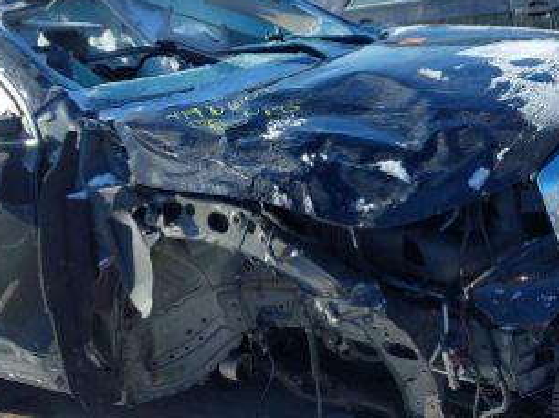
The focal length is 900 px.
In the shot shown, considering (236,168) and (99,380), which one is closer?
(236,168)

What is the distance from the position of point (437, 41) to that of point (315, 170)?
1.38 meters

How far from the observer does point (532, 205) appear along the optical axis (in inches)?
102

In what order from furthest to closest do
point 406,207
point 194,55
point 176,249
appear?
point 194,55, point 176,249, point 406,207

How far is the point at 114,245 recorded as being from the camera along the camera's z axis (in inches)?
115

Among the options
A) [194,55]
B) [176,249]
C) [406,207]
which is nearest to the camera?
[406,207]

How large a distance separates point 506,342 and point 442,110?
0.70m

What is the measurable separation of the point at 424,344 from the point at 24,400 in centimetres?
249

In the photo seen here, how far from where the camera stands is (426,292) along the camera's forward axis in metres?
2.53

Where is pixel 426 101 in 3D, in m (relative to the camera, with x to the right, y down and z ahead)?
(0.44, -0.33, 2.76)

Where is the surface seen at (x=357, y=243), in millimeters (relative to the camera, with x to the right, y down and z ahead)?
(223, 101, 2604)

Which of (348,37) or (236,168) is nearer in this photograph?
(236,168)

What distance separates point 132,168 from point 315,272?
2.32ft

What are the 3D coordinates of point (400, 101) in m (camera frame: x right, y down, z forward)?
(0.37, -0.33, 2.79)

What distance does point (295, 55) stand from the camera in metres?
3.75

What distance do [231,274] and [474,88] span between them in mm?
959

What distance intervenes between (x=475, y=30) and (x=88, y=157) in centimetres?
179

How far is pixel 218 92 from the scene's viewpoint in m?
3.15

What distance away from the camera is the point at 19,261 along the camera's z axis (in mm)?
3181

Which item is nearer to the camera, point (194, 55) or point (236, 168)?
point (236, 168)

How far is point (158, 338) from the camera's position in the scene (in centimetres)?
320

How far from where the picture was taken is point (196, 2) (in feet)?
14.8

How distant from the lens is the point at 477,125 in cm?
258
